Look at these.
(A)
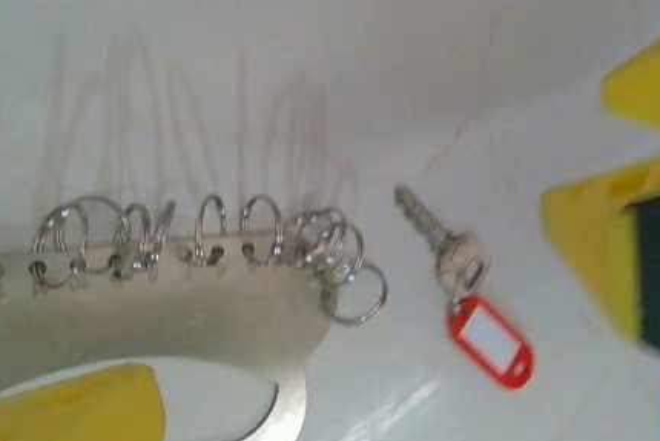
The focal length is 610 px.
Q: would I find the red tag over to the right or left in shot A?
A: Right.
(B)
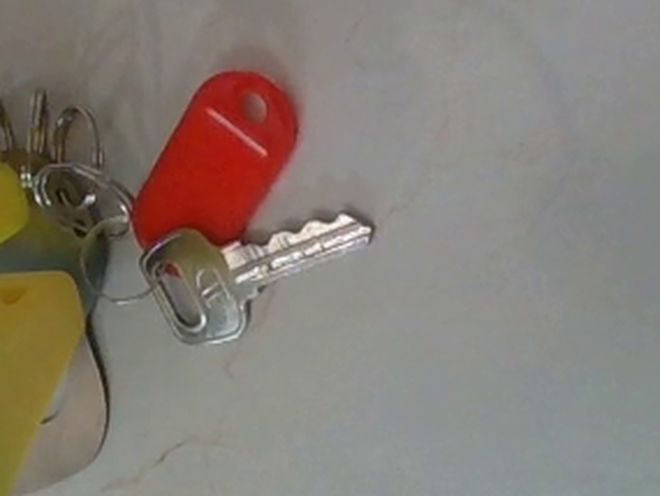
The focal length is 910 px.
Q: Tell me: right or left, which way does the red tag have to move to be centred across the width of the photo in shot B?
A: Right.
